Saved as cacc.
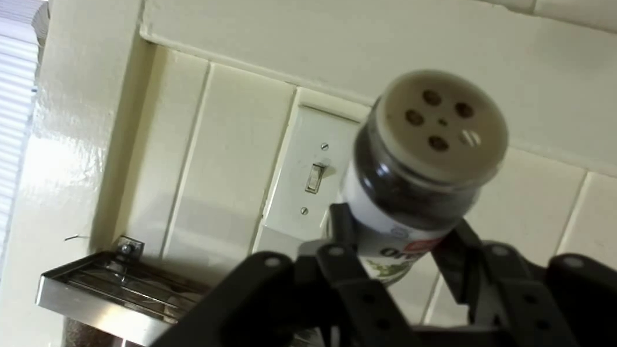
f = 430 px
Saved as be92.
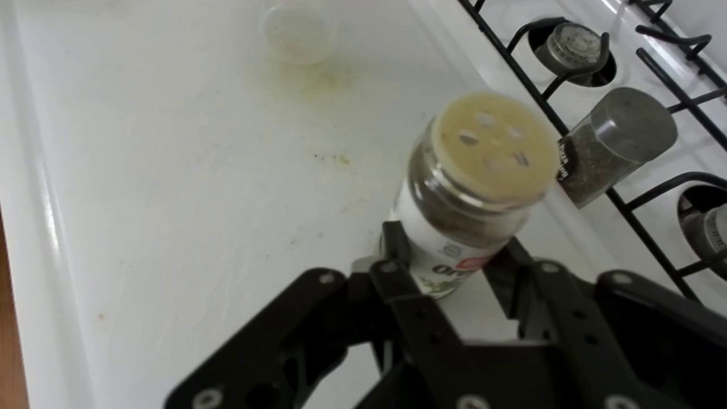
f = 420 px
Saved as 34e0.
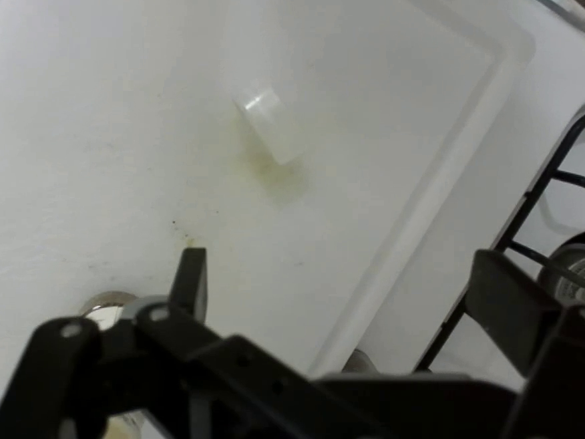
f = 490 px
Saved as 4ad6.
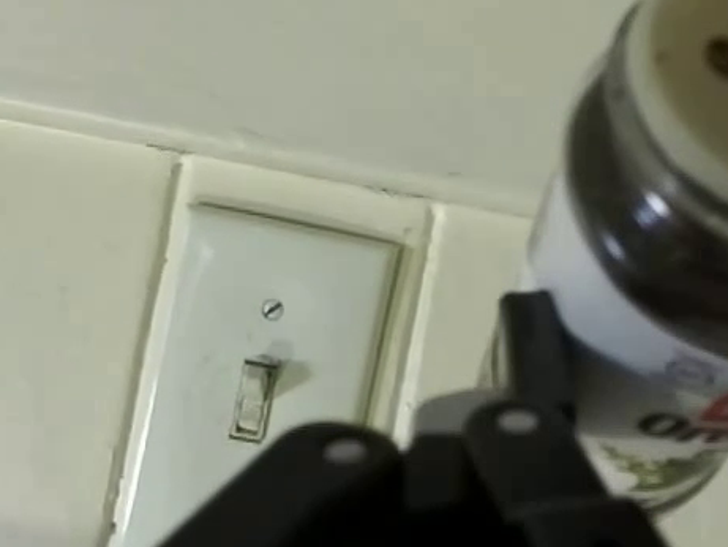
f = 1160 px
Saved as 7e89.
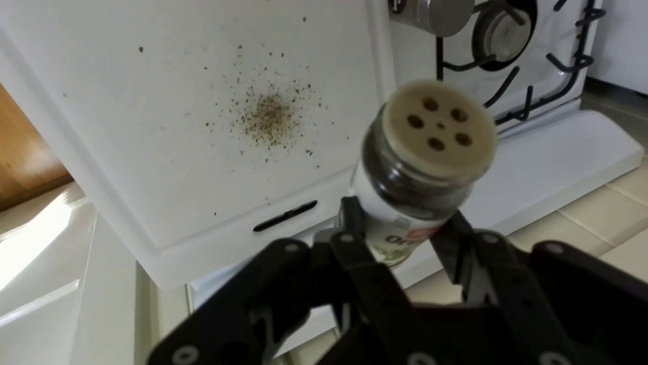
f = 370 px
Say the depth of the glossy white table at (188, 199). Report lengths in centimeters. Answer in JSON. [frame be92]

{"value_cm": 20.8}

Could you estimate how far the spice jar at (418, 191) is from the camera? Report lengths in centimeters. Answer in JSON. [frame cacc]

{"value_cm": 12.0}

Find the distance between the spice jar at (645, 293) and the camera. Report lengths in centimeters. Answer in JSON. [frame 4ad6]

{"value_cm": 13.1}

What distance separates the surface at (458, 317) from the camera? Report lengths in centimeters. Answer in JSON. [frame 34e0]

{"value_cm": 38.2}

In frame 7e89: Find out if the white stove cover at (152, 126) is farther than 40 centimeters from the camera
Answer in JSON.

{"value": false}

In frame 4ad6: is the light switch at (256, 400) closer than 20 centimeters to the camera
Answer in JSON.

{"value": false}

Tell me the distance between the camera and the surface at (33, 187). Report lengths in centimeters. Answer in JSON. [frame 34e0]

{"value_cm": 25.2}

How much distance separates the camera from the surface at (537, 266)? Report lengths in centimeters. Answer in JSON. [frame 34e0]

{"value_cm": 41.1}

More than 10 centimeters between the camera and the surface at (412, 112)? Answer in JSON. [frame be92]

{"value": true}

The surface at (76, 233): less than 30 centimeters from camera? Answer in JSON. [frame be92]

{"value": true}

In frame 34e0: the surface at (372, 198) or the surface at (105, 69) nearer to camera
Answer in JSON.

{"value": "surface at (105, 69)"}

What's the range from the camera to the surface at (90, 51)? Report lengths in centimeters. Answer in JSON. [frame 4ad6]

{"value_cm": 34.5}

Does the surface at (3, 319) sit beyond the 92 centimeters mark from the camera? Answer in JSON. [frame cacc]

{"value": false}

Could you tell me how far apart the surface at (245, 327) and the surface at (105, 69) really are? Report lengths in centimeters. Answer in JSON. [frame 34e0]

{"value_cm": 16.9}

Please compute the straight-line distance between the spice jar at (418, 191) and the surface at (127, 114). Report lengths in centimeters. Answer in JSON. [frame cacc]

{"value_cm": 31.4}

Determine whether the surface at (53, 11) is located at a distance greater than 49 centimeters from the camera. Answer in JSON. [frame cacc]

{"value": false}

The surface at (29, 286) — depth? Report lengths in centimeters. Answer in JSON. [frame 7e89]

{"value_cm": 84.8}

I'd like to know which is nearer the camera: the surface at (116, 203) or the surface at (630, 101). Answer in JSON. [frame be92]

{"value": "surface at (116, 203)"}

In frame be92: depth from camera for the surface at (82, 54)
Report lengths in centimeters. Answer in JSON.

{"value_cm": 23.7}

